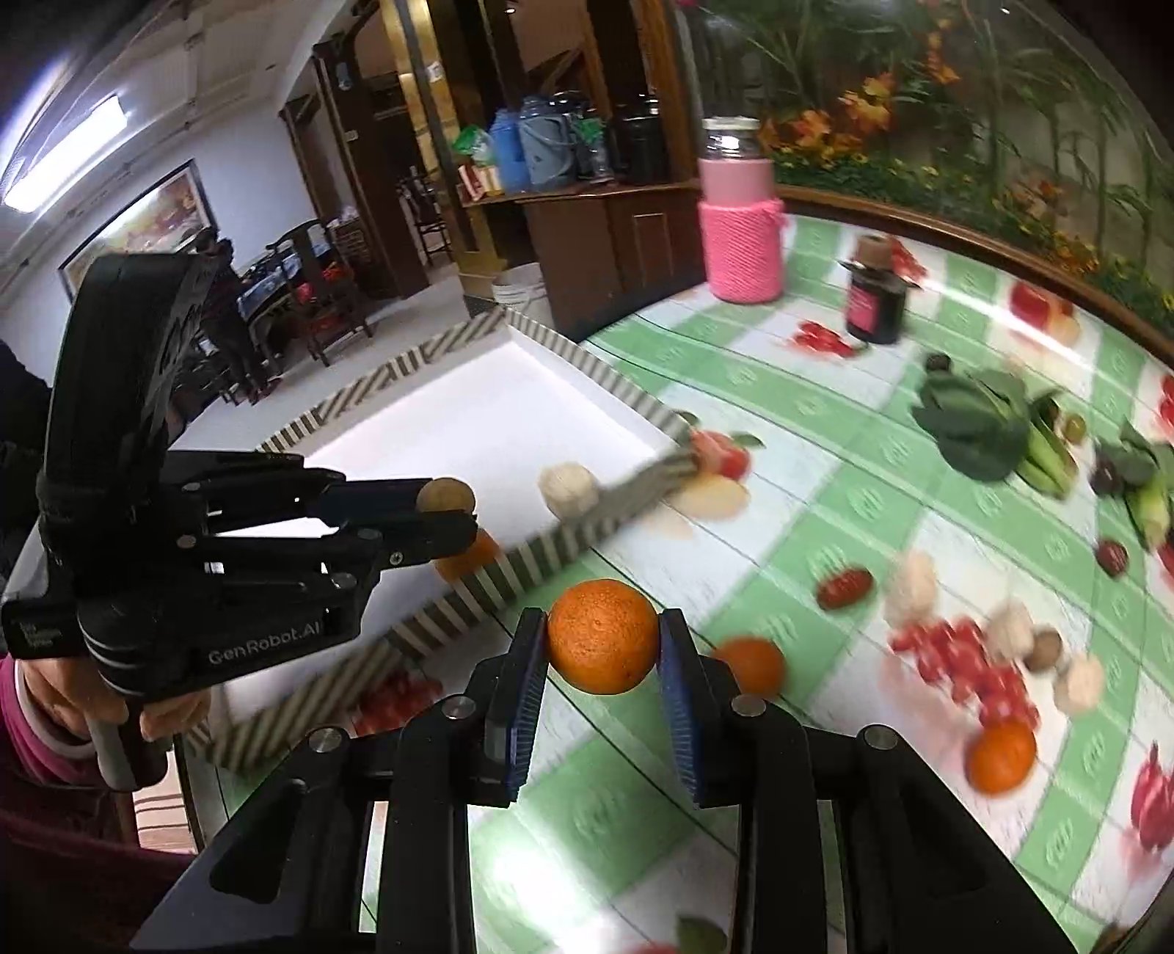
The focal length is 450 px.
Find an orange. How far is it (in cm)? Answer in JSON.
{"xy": [601, 627], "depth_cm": 10.9}
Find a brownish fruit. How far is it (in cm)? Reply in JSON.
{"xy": [845, 588], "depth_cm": 17.5}
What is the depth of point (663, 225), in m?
1.219
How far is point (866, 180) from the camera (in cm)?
77.1
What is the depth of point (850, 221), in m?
0.843
